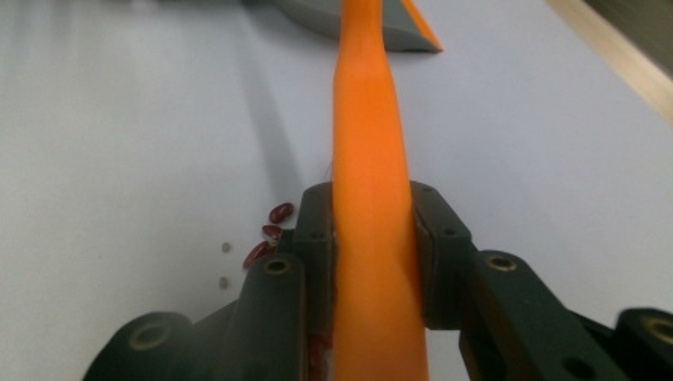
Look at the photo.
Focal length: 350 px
Query: Depth order question: does the point at (354, 251) come after the point at (556, 208) going away from the camera? Write 1 for yes and 0 for no.
Result: 0
Query: Depth order question: does the point at (411, 291) come after the point at (65, 99) going away from the camera? Write 1 for yes and 0 for no.
Result: 0
Query: Depth order question: does the point at (581, 83) come after the point at (403, 265) going away from the camera? Write 1 for yes and 0 for no.
Result: 1
Query: what depth is the point at (338, 269) at
[centimeters]
Result: 8.3
Query: Estimate the distance that separates the point at (556, 208) and the point at (354, 251). [centimeters]
Result: 18.9
Query: what's the real distance the point at (403, 265) to the point at (581, 83)
[centimeters]
Result: 30.8
